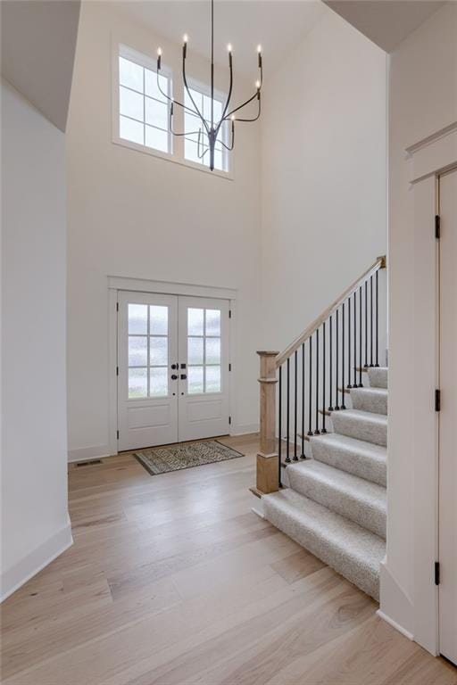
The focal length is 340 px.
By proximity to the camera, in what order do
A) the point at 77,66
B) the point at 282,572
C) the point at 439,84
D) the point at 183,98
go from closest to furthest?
the point at 439,84 → the point at 282,572 → the point at 77,66 → the point at 183,98

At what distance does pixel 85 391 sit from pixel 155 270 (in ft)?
5.81

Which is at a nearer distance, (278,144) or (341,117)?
(341,117)

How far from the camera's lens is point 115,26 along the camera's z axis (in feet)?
14.1

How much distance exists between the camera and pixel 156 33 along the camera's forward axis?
4.56 meters

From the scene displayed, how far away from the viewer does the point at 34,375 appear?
6.85ft

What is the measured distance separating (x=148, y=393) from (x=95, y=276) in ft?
5.37

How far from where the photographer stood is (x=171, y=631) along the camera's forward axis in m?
1.61

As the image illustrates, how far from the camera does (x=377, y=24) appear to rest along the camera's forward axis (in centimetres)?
146

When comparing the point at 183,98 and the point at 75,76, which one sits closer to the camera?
the point at 75,76

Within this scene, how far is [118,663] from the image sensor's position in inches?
57.1

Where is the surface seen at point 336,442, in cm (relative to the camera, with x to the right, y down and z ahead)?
(89, 83, 280)

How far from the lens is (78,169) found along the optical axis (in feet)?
13.3

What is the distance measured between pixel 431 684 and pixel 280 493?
4.71 ft

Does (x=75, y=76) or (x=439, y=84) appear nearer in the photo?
(x=439, y=84)

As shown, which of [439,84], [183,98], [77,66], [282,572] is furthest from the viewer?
[183,98]

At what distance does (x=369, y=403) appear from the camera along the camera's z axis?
312 centimetres

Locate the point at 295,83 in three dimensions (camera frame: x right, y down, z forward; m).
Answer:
(0.95, -3.66, 4.80)

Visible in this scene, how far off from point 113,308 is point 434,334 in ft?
12.0

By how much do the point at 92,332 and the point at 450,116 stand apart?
12.6 ft

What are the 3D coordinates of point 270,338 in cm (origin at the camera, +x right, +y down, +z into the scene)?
(64, -6, 525)

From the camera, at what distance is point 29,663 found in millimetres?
1460

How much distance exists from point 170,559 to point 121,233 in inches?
143
